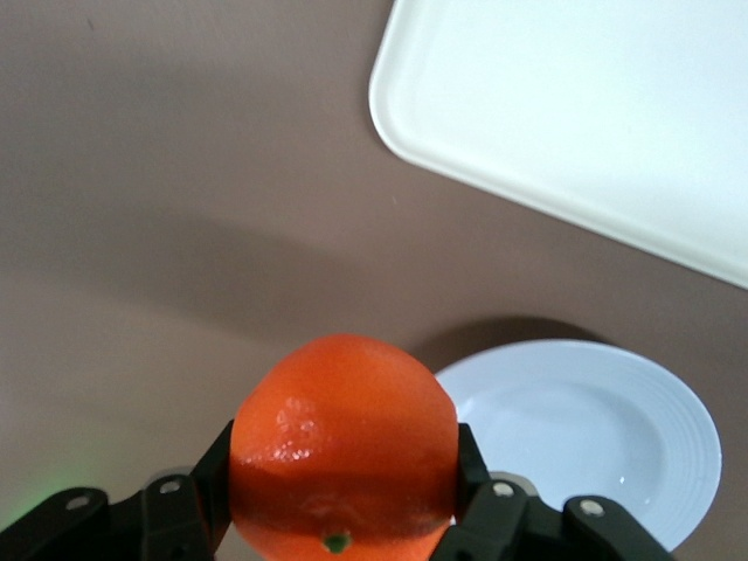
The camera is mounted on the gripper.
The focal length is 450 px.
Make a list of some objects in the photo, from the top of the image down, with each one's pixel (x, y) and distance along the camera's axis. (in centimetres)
- white tray: [627, 122], 23.4 cm
- white plate: [568, 417], 30.2 cm

